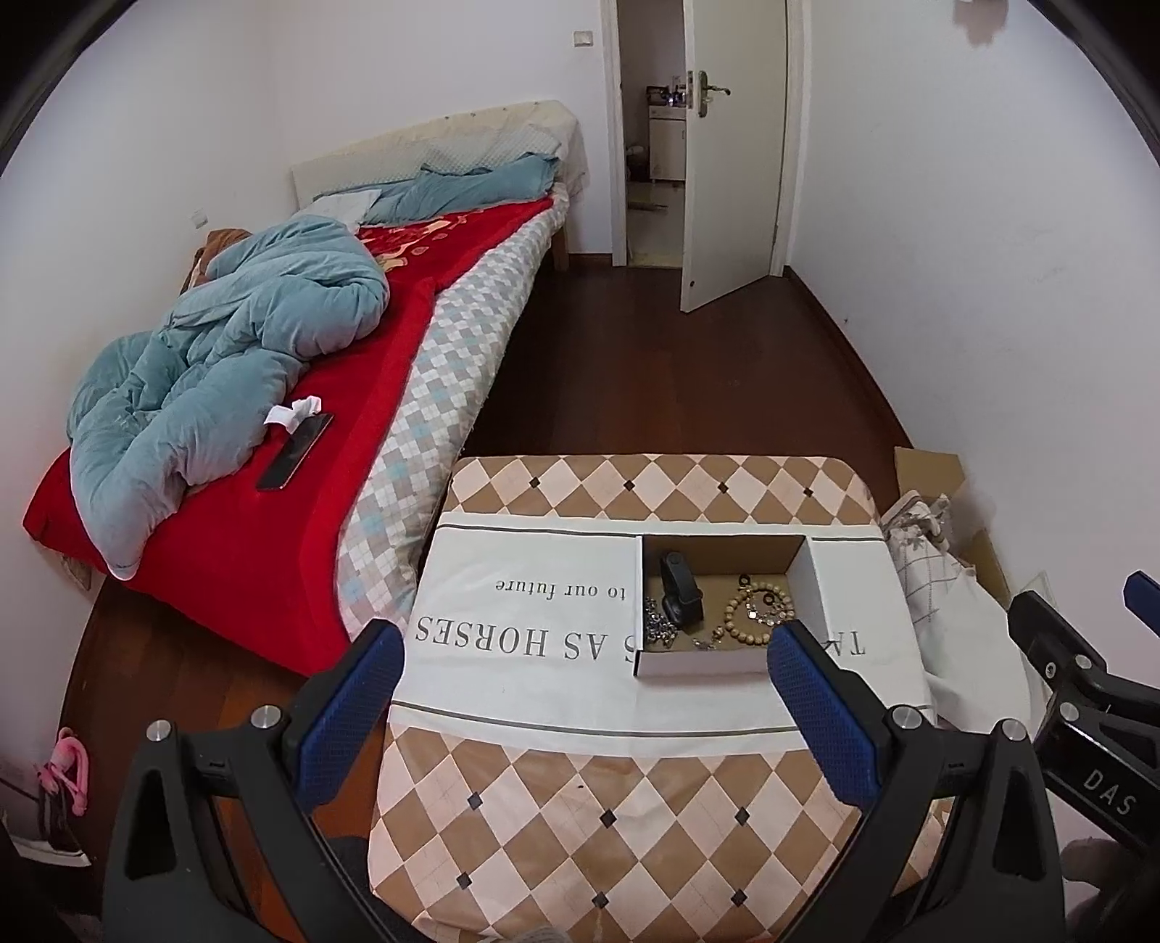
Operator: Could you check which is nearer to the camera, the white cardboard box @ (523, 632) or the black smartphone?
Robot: The white cardboard box
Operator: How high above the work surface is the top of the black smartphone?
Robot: 5.4 cm
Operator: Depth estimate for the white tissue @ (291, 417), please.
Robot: 58.1 cm
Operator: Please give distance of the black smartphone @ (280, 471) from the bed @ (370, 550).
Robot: 21.0 cm
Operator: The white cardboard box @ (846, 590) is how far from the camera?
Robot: 44.5 cm
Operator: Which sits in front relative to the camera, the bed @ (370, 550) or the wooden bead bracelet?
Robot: The wooden bead bracelet
